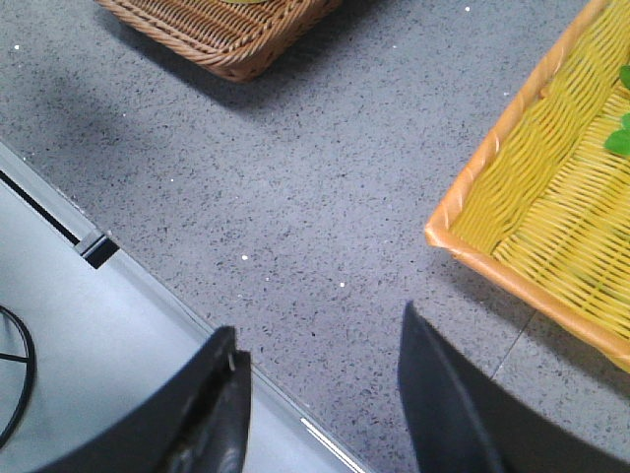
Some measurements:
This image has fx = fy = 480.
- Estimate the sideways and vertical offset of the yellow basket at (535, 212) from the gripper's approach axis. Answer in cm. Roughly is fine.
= right by 15 / down by 4
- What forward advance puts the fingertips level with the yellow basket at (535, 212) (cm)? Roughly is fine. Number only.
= 22
